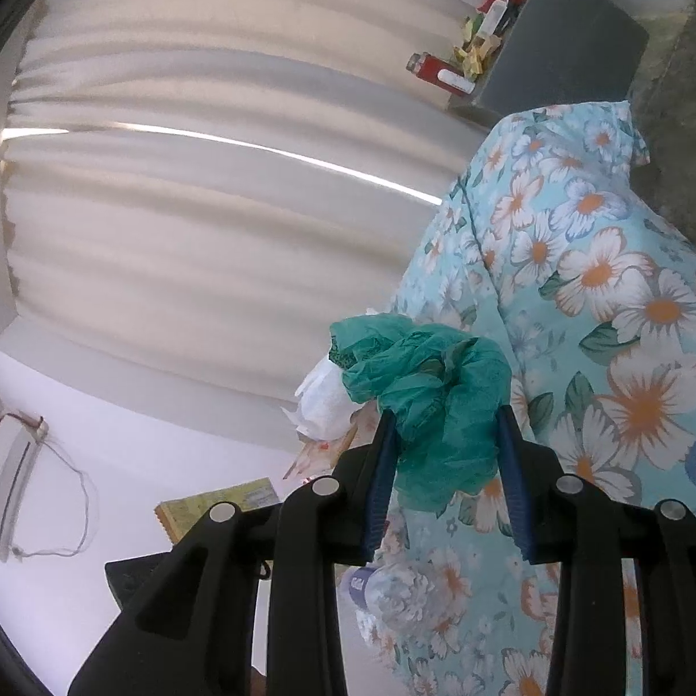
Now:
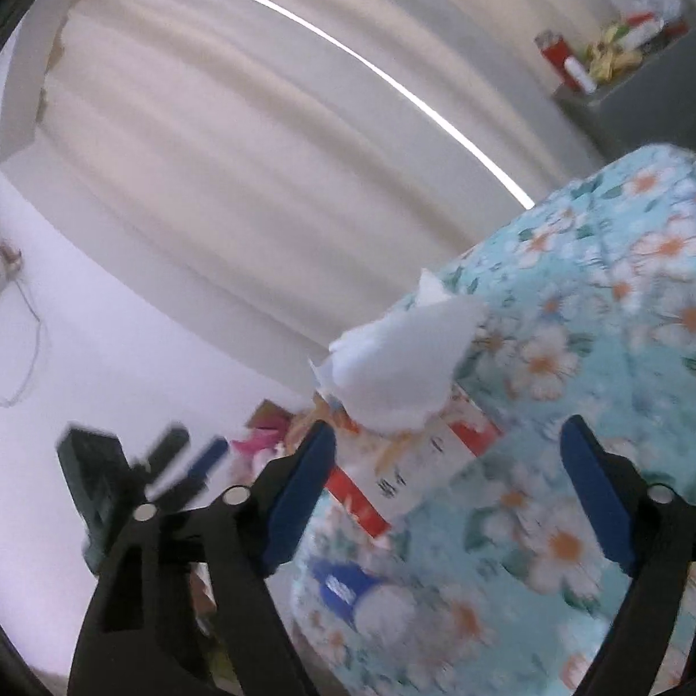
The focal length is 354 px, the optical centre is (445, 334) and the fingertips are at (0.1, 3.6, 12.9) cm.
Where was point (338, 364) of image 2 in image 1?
[304, 403]
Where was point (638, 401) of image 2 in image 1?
[514, 341]
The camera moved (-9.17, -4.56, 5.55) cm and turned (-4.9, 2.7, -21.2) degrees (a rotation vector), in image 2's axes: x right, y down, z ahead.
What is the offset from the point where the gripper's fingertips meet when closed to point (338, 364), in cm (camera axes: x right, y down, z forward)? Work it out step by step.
Same point in image 1: (304, 403)
Lens distortion: too large to triangulate
Depth by eye ≈ 28.4 cm
Right of the camera ≈ -8.9 cm
Down from the camera ≈ 2.5 cm
Offset = (right, down, depth) - fingertips = (-8.9, 2.5, 28.4) - (0.1, 3.6, 12.9) = (-9.0, -1.1, 15.5) cm
If I closed now, would that point be between the fingertips? no
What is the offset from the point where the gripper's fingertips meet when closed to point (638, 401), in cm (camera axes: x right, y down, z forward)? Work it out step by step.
Same point in image 1: (514, 341)
Lens distortion: too large to triangulate
Depth by eye ≈ 20.9 cm
Right of the camera ≈ 13.0 cm
Down from the camera ≈ 4.6 cm
Offset = (right, down, depth) - fingertips = (13.0, 4.6, 20.9) - (0.1, 3.6, 12.9) = (12.9, 1.0, 8.0) cm
If I closed now, would that point be between the fingertips? no
